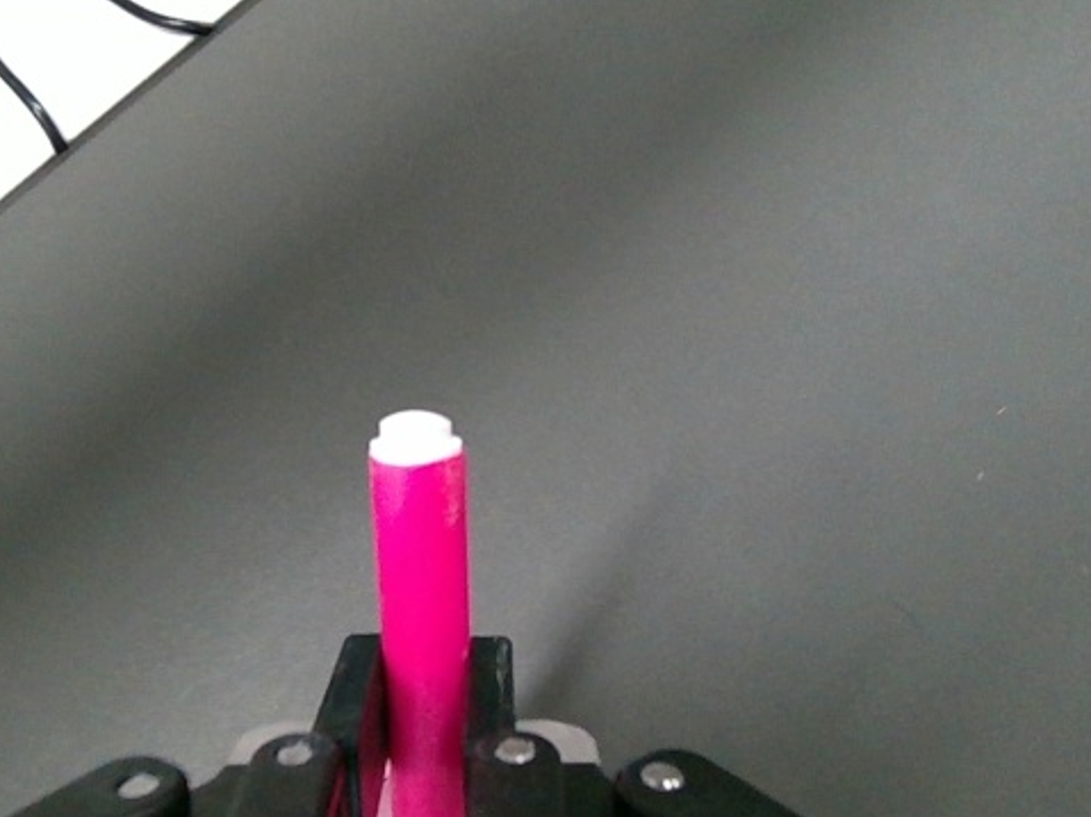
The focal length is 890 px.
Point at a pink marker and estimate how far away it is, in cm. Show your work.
Position in the image: (415, 458)
Opposite edges: (385, 672), (465, 670)
Span in the image = √((465 − 385)² + (672 − 670)²) = 80 px
Physical span ≈ 1.3 cm
Distance from the camera = focal length × physical span / span in the image = 890 × 1.3 / 80 = 14.5 cm
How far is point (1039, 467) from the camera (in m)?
0.314
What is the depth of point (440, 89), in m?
0.379
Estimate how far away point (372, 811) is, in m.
0.141
